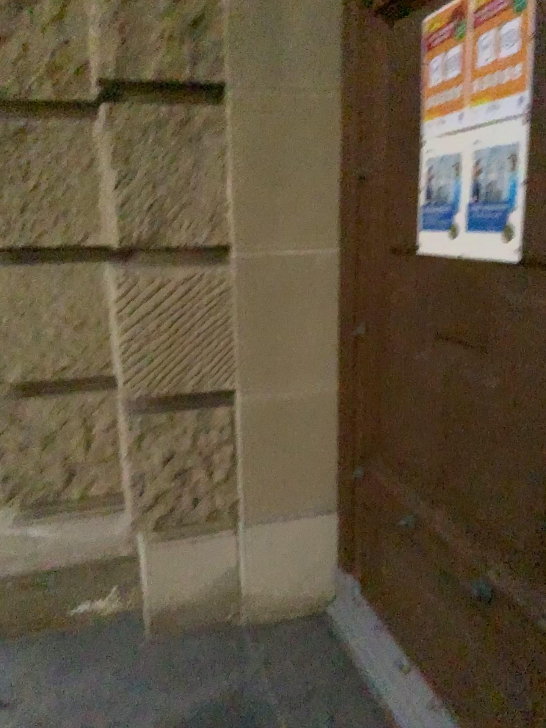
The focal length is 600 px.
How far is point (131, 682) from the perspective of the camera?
82.8 inches

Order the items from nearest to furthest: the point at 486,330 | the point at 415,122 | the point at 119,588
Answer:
the point at 486,330 < the point at 415,122 < the point at 119,588

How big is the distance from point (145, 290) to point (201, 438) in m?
0.57

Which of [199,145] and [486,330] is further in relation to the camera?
[199,145]

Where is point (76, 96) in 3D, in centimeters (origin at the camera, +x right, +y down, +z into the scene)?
(-70, -93, 216)

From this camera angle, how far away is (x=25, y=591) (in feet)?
7.84

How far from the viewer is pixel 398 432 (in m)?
1.93

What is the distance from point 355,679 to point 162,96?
2.05m

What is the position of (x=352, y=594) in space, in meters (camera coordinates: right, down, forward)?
(0.32, 0.94, 2.38)

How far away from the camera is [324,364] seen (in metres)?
2.22

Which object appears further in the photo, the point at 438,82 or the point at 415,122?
the point at 415,122

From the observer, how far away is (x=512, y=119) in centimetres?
130

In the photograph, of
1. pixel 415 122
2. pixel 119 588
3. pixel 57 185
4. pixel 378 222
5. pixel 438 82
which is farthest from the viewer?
pixel 119 588

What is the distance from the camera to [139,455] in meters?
2.15

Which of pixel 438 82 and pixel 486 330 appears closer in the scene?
pixel 486 330

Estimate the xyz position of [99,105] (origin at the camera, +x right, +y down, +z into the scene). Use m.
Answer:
(-0.61, -0.89, 2.15)

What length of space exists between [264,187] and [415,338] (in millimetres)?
717

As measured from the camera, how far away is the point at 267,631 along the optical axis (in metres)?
2.34

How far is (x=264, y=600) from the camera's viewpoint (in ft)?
7.84

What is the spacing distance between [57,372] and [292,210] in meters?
1.10

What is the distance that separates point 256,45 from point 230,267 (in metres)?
0.70

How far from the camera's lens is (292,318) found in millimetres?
2148

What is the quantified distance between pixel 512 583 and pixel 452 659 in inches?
17.2
